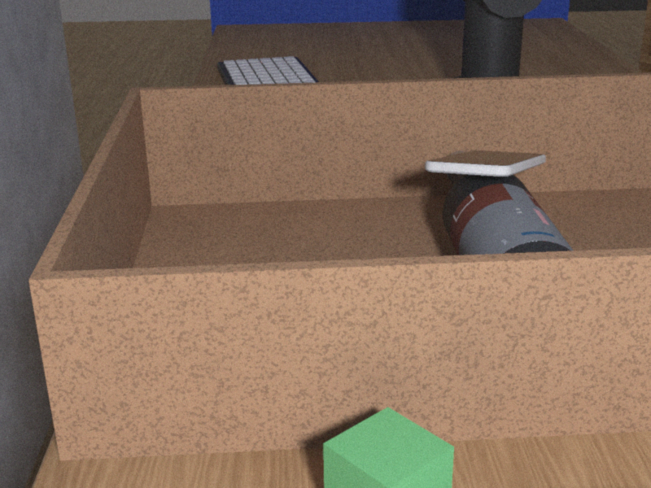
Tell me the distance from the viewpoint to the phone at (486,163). 69.6 cm
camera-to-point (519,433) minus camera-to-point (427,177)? -34.6 cm
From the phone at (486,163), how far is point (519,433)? 24.1 cm
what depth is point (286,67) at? 133.7 cm
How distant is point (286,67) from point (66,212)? 82.6 cm
